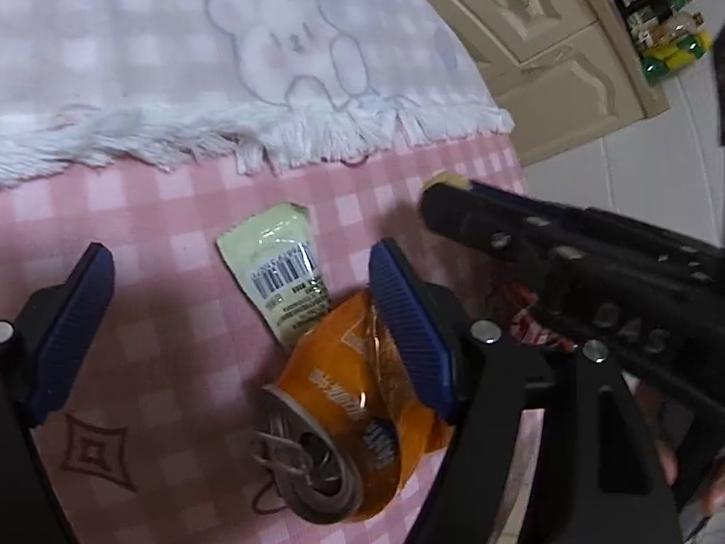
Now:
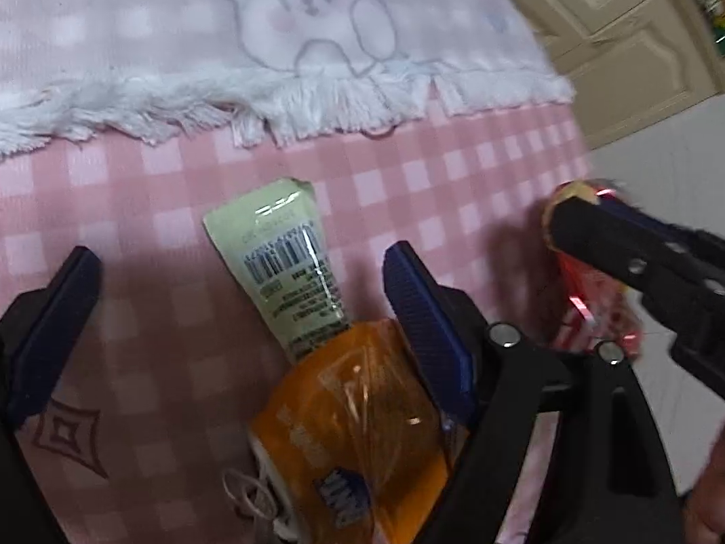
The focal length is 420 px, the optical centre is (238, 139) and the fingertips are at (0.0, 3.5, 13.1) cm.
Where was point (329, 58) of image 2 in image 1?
[313, 93]
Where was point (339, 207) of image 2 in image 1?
[325, 227]
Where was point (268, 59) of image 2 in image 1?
[263, 92]
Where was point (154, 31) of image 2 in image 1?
[162, 60]
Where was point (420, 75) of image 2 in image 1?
[388, 110]
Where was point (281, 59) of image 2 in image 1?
[274, 93]
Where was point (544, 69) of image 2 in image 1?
[488, 103]
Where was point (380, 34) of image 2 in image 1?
[355, 71]
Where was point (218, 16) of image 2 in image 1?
[219, 48]
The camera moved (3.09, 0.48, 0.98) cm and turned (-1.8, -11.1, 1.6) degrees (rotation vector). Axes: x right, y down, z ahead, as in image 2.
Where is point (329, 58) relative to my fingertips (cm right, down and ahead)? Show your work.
Match in image 1: (313, 93)
Lens distortion: small
Without the rotation = (313, 93) rotated by (1.8, 11.1, -1.6) degrees = (400, 73)
Disparity in x = 400 - 329 = 71 px
Pixels from centre = 400 - 238 = 162 px
Depth = (focal length * move right - pixels from centre * move ahead) / disparity = (420 * 3.09 - 162 * 0.98) / 71 = (1297.8 - 158.76) / 71 = 1139.04 / 71 = 16.0 cm
Right of the camera = (x - centre x) * depth / focal length = (329 - 238) * 16.0 / 420 = 3.5 cm
Down from the camera = (y - centre y) * depth / focal length = (58 - 139) * 16.0 / 420 = -3.1 cm
Offset = (right, down, depth) - fingertips = (3.5, -3.1, 16.0) - (0.0, 3.5, 13.1) = (3.5, -6.6, 2.9) cm
Between the fingers? no
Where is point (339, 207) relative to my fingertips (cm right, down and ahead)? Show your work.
Match in image 1: (325, 227)
Lens distortion: small
Without the rotation = (325, 227) rotated by (1.8, 11.1, -1.6) degrees = (416, 215)
Disparity in x = 416 - 339 = 77 px
Pixels from centre = 416 - 238 = 178 px
Depth = (focal length * move right - pixels from centre * move ahead) / disparity = (420 * 3.09 - 178 * 0.98) / 77 = (1297.8 - 174.44) / 77 = 1123.36 / 77 = 14.6 cm
Right of the camera = (x - centre x) * depth / focal length = (339 - 238) * 14.6 / 420 = 3.5 cm
Down from the camera = (y - centre y) * depth / focal length = (207 - 139) * 14.6 / 420 = 2.4 cm
Offset = (right, down, depth) - fingertips = (3.5, 2.4, 14.6) - (0.0, 3.5, 13.1) = (3.5, -1.1, 1.5) cm
Between the fingers? no
